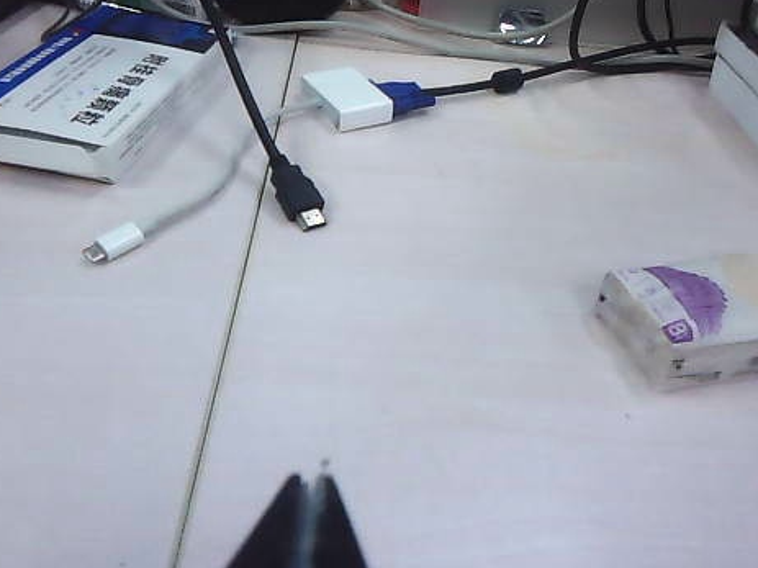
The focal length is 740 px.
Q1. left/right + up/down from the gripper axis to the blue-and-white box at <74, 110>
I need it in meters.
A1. You'd move 0.163 meters to the left and 0.075 meters down.

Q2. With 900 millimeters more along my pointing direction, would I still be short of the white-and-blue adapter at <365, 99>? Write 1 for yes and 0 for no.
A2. 0

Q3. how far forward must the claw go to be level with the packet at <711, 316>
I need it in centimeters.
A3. 18.1 centimeters more.

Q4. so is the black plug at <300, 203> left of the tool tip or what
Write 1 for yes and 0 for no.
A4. 1

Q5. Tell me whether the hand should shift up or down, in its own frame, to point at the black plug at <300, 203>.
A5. In the gripper's own frame, pointing straight at the black plug at <300, 203> requires the gripper to move down.

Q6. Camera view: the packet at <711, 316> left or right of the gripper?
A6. It's right for the packet at <711, 316>.

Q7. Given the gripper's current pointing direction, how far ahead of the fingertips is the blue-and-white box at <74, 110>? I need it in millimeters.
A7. 318 millimeters from the fingertips.

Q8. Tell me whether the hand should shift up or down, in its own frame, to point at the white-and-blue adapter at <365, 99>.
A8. Move down.

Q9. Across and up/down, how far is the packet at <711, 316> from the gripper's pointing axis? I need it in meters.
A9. In the gripper's own frame, pointing the fingers straight at the packet at <711, 316> calls for a shift of 0.142 meters to the right and 0.109 meters down.

